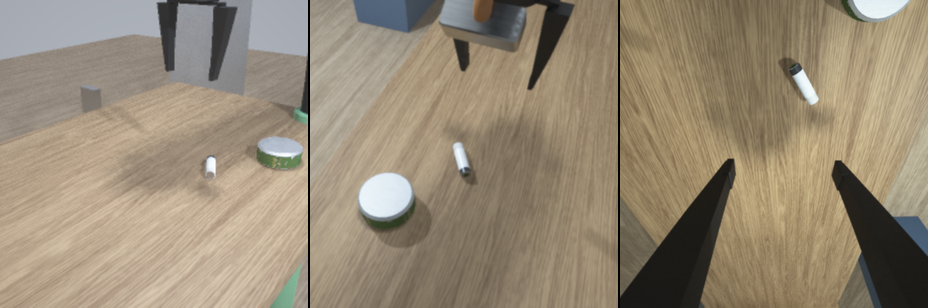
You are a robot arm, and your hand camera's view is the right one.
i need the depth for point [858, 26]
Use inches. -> 10.1 inches.
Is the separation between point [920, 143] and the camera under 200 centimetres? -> Yes.
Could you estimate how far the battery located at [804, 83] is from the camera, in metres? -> 0.285 metres.
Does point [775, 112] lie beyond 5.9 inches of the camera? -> Yes.
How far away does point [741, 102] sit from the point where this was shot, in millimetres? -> 322 millimetres.
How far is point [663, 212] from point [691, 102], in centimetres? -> 33.6 centimetres.
